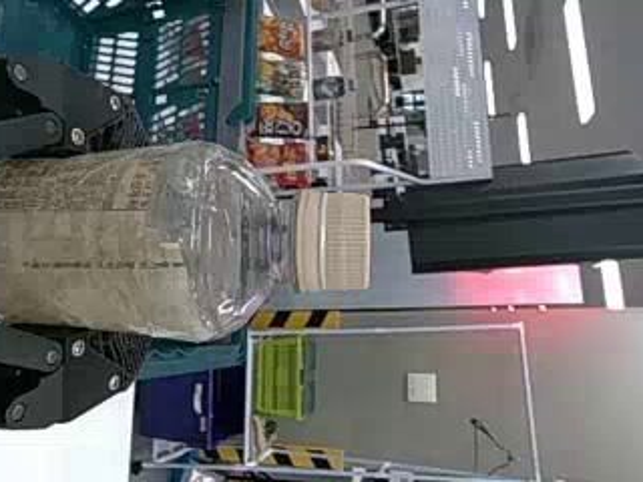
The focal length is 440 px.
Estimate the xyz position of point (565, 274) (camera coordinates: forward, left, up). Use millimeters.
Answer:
(2016, -1116, -152)

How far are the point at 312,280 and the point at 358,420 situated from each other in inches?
81.90

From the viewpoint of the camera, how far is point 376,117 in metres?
4.61

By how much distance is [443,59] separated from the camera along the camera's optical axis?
151.9 centimetres

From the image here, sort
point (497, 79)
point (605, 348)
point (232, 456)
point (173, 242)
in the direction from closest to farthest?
1. point (173, 242)
2. point (605, 348)
3. point (232, 456)
4. point (497, 79)

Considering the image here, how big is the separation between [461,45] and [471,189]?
52.3cm

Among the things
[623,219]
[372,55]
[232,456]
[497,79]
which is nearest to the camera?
[623,219]

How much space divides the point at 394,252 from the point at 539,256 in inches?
34.58

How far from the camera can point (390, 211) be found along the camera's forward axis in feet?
4.57

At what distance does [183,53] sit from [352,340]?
1778 mm

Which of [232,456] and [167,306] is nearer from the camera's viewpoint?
[167,306]

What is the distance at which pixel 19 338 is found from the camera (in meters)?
0.11

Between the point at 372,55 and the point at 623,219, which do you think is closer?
the point at 623,219

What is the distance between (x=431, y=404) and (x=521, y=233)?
38.58 inches

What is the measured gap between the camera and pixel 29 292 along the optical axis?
4.98 inches

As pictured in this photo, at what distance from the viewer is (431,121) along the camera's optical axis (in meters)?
1.50

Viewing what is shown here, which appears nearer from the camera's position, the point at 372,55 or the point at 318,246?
the point at 318,246

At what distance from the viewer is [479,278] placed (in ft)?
6.85

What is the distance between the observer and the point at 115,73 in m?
0.55

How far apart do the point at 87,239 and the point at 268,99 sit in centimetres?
161.6

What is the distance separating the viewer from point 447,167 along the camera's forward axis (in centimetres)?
146.0

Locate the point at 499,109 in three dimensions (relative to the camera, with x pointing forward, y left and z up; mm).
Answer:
(4387, -1775, 1317)

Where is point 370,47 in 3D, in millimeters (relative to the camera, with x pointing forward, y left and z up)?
(4763, -535, 2122)
